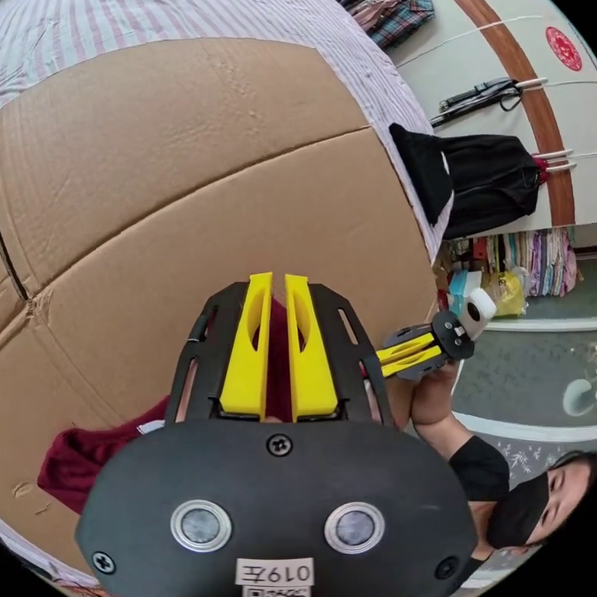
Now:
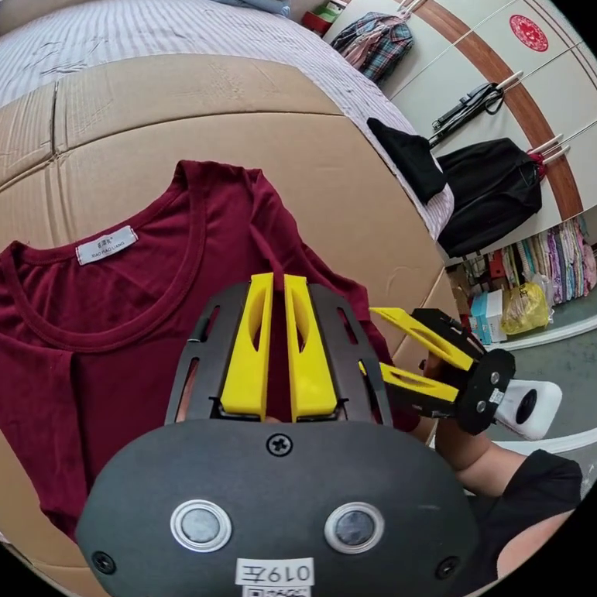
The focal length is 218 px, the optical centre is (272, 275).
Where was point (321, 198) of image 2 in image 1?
[350, 278]
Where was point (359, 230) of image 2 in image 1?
[378, 300]
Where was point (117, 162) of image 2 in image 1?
[124, 302]
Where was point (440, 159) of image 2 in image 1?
[444, 143]
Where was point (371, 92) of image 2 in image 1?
[387, 72]
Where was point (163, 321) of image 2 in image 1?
hidden
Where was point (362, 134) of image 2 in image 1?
[387, 153]
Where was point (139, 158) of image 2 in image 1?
[152, 290]
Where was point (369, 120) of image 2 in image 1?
[392, 126]
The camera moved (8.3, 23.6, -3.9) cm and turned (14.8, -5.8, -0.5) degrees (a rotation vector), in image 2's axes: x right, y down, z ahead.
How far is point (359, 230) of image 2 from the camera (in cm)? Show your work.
In image 1: (378, 300)
Lens distortion: too large to triangulate
Depth: about 39.4 cm
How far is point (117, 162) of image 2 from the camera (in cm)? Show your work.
In image 1: (124, 302)
Lens distortion: too large to triangulate
Depth: about 23.5 cm
